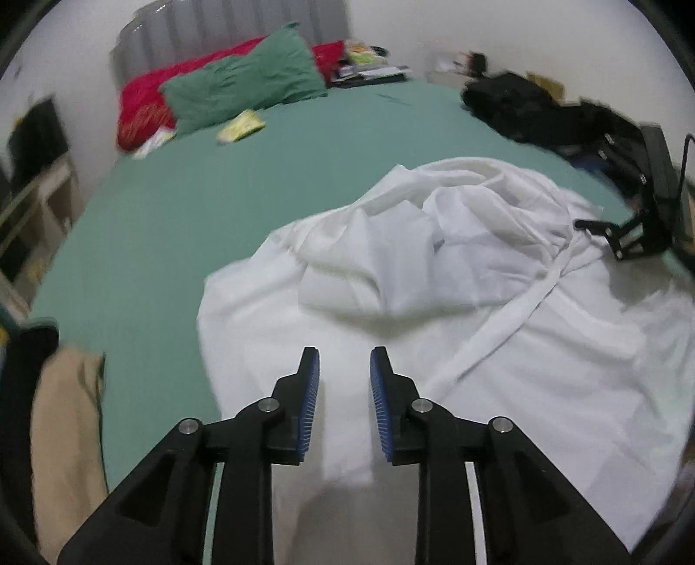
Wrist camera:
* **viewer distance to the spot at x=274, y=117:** 65.8 cm
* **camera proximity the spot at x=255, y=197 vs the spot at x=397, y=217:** The spot at x=397, y=217
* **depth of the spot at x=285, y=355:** 17.0 cm
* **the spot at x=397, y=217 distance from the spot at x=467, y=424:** 14.7 cm
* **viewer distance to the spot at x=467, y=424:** 7.0 cm
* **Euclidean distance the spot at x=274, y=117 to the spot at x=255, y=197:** 50.4 cm
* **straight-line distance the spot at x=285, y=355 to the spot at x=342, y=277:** 6.4 cm
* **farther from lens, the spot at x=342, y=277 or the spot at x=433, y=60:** The spot at x=433, y=60
